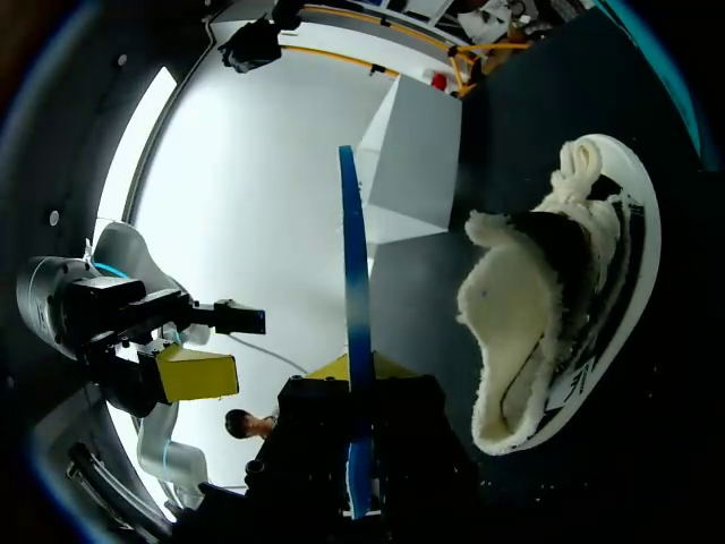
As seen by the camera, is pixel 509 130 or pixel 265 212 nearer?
pixel 509 130

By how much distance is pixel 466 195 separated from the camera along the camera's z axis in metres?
0.336

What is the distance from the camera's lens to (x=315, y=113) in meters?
1.469

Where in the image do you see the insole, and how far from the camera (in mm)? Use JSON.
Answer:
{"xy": [352, 296], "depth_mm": 91}

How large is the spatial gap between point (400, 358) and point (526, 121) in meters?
0.440

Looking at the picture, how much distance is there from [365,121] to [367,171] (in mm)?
1158

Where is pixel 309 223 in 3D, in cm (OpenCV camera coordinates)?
(-34.8, -29.4, 153.3)

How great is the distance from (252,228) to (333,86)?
4.148 feet

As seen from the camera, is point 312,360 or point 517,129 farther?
point 312,360

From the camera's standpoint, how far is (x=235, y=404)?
1.435 metres

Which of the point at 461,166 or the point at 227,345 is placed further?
the point at 227,345

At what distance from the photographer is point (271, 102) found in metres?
1.392

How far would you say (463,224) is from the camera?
12.98 inches

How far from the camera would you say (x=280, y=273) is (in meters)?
1.512

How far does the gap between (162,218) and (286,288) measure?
3.710 ft

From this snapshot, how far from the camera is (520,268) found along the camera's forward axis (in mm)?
132

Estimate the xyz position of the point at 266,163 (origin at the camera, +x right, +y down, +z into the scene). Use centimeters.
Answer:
(-65.7, -71.7, 143.6)

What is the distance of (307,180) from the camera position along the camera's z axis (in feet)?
4.944
